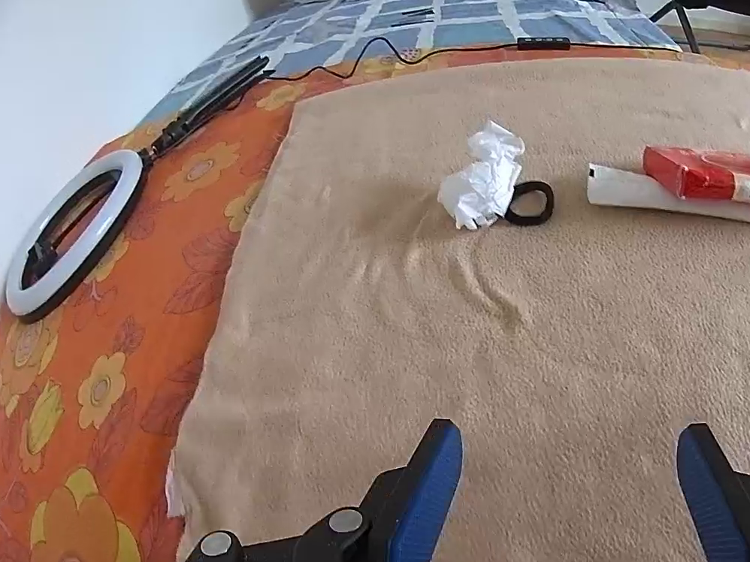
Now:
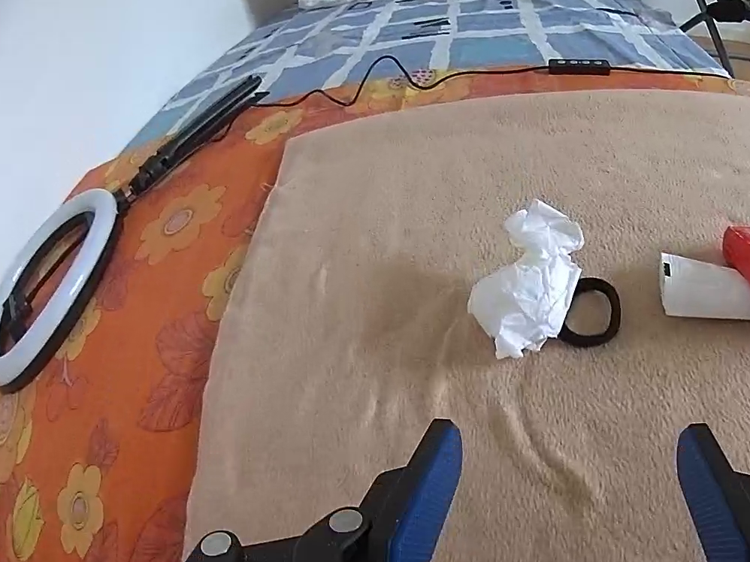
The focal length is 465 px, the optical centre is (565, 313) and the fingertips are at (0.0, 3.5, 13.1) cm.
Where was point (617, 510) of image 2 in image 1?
[541, 329]
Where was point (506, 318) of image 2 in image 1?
[463, 196]
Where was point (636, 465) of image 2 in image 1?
[559, 300]
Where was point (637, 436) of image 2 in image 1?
[561, 282]
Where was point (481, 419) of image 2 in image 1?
[443, 271]
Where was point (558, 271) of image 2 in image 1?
[503, 166]
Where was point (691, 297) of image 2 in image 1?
[610, 191]
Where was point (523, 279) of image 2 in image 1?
[476, 170]
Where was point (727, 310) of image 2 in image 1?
[639, 201]
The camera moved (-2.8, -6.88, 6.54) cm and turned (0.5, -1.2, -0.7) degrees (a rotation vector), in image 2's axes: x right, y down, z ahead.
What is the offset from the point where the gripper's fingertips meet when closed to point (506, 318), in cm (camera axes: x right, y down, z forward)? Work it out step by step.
Same point in image 1: (463, 196)
Lens distortion: small
Without the rotation = (463, 196) rotated by (-0.5, 1.2, 0.7) degrees = (475, 200)
Shift in y = 200 - 318 = -118 px
Pixels from centre = 200 - 313 = -113 px
Depth = (focal length · move down - pixels from centre · move ahead) / shift = (465 · (-6.88) - (-113) · 6.54) / (-118) = (-3199.2 - (-739.02)) / (-118) = -2460.18 / (-118) = 20.8 cm
Right of the camera = (x - centre x) · depth / focal length = (506 - 565) · 20.8 / 465 = -2.6 cm
Down from the camera = (y - centre y) · depth / focal length = (318 - 313) · 20.8 / 465 = 0.2 cm
Offset = (right, down, depth) - fingertips = (-2.6, 0.2, 20.8) - (0.0, 3.5, 13.1) = (-2.6, -3.3, 7.7) cm
Between the fingers? no
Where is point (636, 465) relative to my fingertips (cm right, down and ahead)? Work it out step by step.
Same point in image 1: (559, 300)
Lens distortion: small
Without the rotation = (559, 300) rotated by (-0.5, 1.2, 0.7) degrees = (569, 304)
Shift in y = 304 - 465 = -161 px
Pixels from centre = 304 - 313 = -9 px
Depth = (focal length · move down - pixels from centre · move ahead) / shift = (465 · (-6.88) - (-9) · 6.54) / (-161) = (-3199.2 - (-58.86)) / (-161) = -3140.34 / (-161) = 19.5 cm
Right of the camera ≈ 3.1 cm
Down from the camera ≈ 6.7 cm
Offset = (right, down, depth) - fingertips = (3.1, 6.7, 19.5) - (0.0, 3.5, 13.1) = (3.1, 3.2, 6.4) cm
Between the fingers? no
